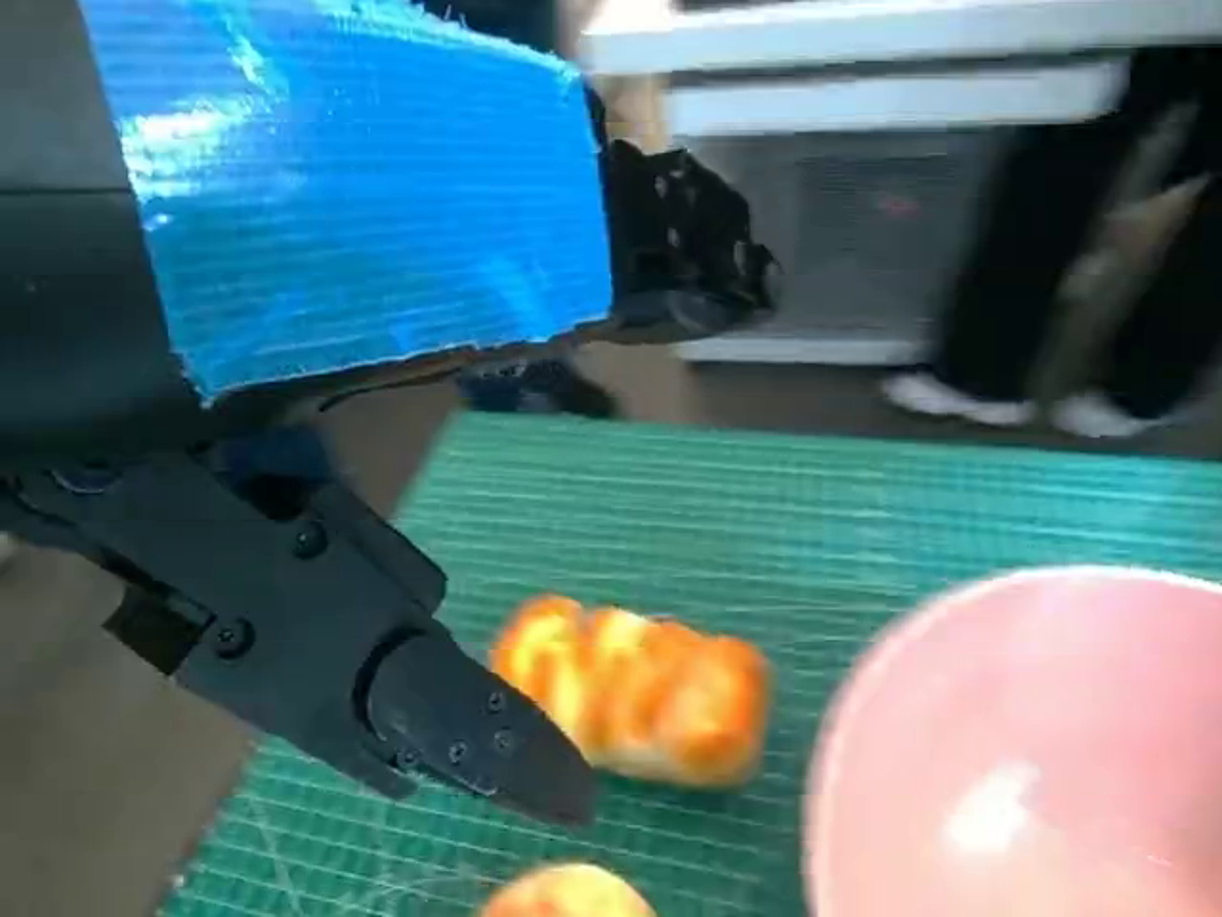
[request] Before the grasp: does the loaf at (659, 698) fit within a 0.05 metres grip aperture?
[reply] No
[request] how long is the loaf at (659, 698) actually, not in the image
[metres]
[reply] 0.11
